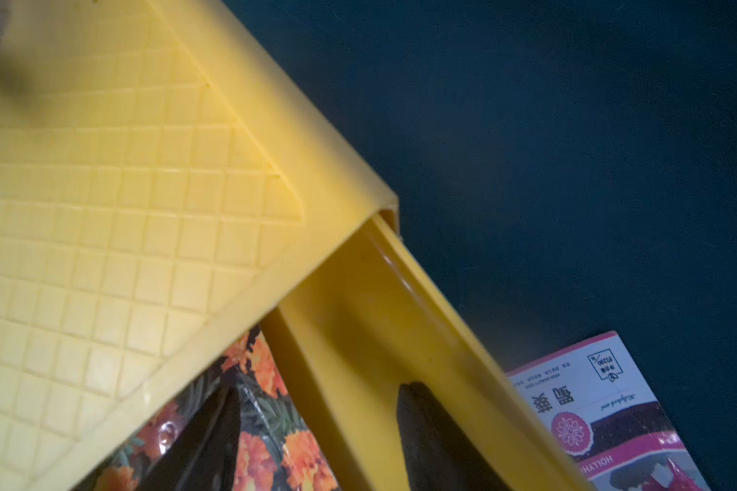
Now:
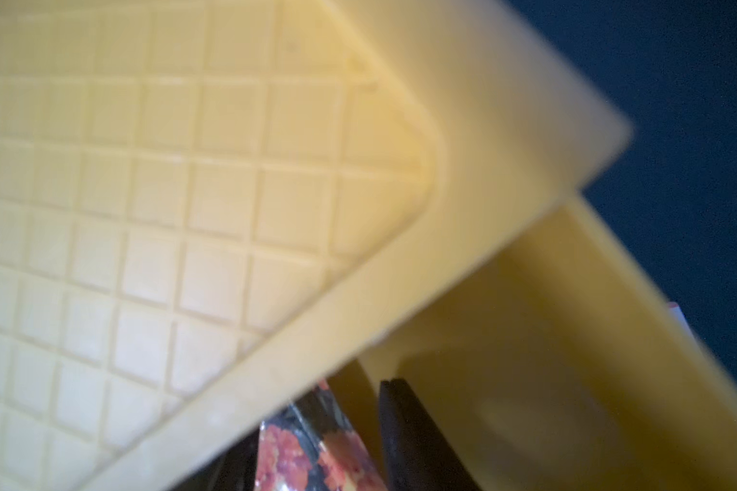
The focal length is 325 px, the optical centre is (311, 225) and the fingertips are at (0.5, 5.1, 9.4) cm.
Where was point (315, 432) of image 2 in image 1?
[279, 436]
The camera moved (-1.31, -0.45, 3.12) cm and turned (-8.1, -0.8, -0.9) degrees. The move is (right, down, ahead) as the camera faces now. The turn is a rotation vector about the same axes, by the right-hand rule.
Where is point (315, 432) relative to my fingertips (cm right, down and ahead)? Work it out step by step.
In image 1: (279, 436)
Lens distortion: small
Without the rotation = (279, 436) rotated by (8.1, 0.8, 0.9) degrees = (283, 375)
Shift in y = 375 − 432 = -57 px
Pixels from centre = 375 − 225 = 150 px
Depth = (focal length × move down − pixels from centre × move ahead) / shift = (325 × (-0.45) − 150 × 3.12) / (-57) = (-146.25 − 468) / (-57) = -614.25 / (-57) = 10.8 cm
Right of the camera ≈ 0.1 cm
Down from the camera ≈ 6.5 cm
From the fingertips = (right, down, depth) − fingertips = (0.1, 6.5, 10.8) − (0.5, 5.1, 9.4) = (-0.4, 1.4, 1.4) cm
Between the fingers? no
